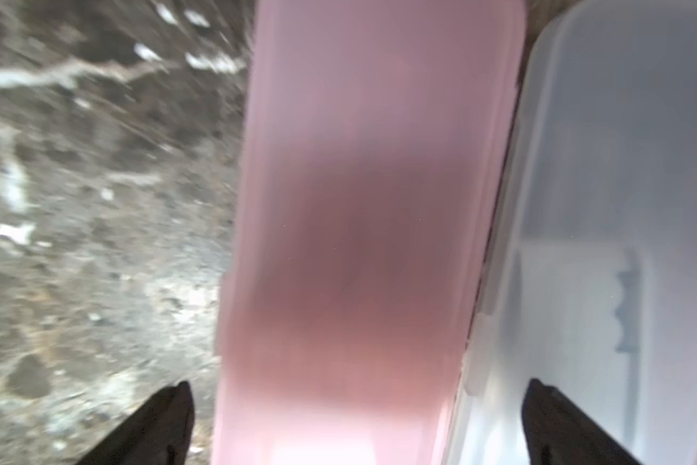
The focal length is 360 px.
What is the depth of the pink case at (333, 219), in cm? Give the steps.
True span ≈ 8.5 cm
Edges: (238, 208), (486, 239)
Span in the image = √((486 - 238)² + (239 - 208)²) = 250 px
Distance from the camera = focal length · true span / span in the image = 360 · 8.5 / 250 = 12.2 cm
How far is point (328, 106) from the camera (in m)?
0.118
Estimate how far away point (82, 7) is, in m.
0.114
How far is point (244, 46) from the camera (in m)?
0.116
